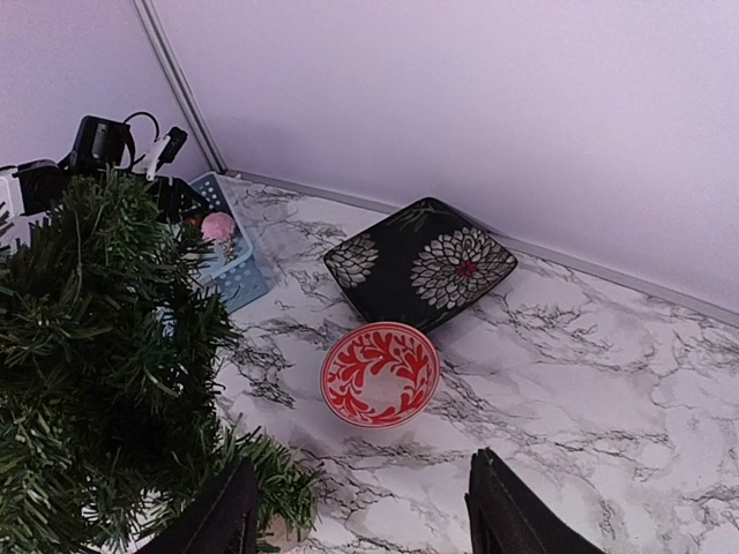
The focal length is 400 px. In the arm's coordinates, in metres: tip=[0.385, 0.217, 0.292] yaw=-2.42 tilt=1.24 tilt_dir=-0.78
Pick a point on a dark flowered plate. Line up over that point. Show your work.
Dark flowered plate: pixel (413, 270)
Spot straight below the gripper: (427, 551)
Offset right in the picture ~ 0.017 m (as if seen from straight overhead; perspective puts the point's pixel left of the landing spot)
Offset up in the picture ~ 0.333 m
Picture right, in the arm's axes = (cos(yaw), sin(yaw)) = (cos(-2.42), sin(-2.42)) = (-0.751, -0.661)
Picture up, in the arm's axes = (-sin(yaw), cos(yaw)) = (0.661, -0.751)
Move = offset right * picture right + offset up * picture up = 0.017 * (-0.751, -0.661) + 0.333 * (0.661, -0.751) = (0.207, -0.261) m
New position = tip + move = (0.385, 0.217) + (0.207, -0.261) = (0.592, -0.044) m
Distance to move = sqrt(0.207**2 + (-0.261)**2) = 0.333 m
Lined up already (within 0.02 m)? 0.333 >= 0.02, so no
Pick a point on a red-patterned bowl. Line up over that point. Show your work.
Red-patterned bowl: pixel (381, 372)
Spot straight below the gripper: (427, 551)
Offset right in the picture ~ -0.032 m
Offset up in the picture ~ 0.188 m
Picture right, in the arm's axes = (cos(yaw), sin(yaw)) = (cos(-2.42), sin(-2.42)) = (-0.751, -0.661)
Picture up, in the arm's axes = (-sin(yaw), cos(yaw)) = (0.661, -0.751)
Move = offset right * picture right + offset up * picture up = -0.032 * (-0.751, -0.661) + 0.188 * (0.661, -0.751) = (0.148, -0.120) m
New position = tip + move = (0.385, 0.217) + (0.148, -0.120) = (0.533, 0.097) m
Distance to move = sqrt(0.148**2 + (-0.120)**2) = 0.191 m
Lined up already (within 0.02 m)? 0.191 >= 0.02, so no
